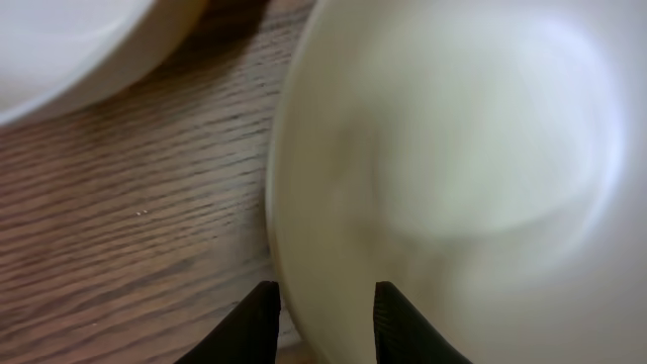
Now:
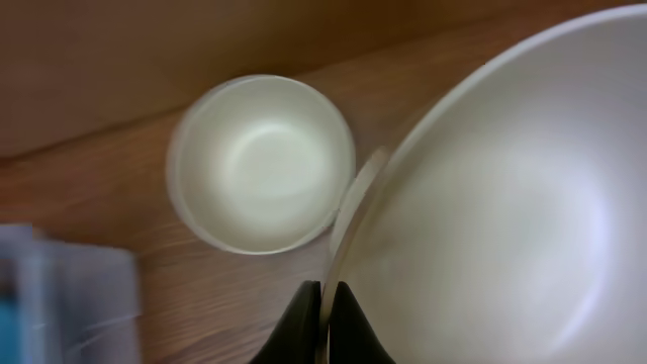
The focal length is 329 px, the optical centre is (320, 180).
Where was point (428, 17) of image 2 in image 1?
out of view
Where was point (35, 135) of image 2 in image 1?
out of view
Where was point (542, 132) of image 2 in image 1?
out of view
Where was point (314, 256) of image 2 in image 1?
[172, 143]
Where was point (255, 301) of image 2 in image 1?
[37, 256]
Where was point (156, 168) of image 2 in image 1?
out of view
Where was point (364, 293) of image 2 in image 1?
moved
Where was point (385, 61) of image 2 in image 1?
out of view
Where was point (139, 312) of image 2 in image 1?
out of view
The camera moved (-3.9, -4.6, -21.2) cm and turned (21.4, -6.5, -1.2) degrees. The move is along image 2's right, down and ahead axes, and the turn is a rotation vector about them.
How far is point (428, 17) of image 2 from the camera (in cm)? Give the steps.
Same point in image 1: out of view, so can't triangulate
Depth ≈ 36.9 cm
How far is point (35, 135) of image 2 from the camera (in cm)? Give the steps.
Same point in image 1: out of view, so can't triangulate
Depth ≈ 35.5 cm
